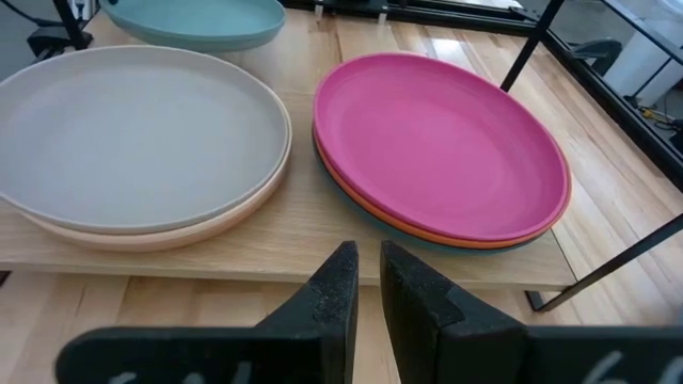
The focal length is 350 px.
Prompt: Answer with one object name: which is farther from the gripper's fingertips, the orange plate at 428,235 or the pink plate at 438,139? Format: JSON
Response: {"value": "pink plate"}

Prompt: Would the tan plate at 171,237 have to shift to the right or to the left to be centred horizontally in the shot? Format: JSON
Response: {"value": "right"}

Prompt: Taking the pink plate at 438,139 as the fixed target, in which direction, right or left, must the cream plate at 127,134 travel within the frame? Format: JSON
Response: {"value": "right"}

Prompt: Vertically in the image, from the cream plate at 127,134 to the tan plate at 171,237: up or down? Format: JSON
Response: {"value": "down"}

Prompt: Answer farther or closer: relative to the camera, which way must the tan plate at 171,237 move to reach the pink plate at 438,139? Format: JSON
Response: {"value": "farther"}

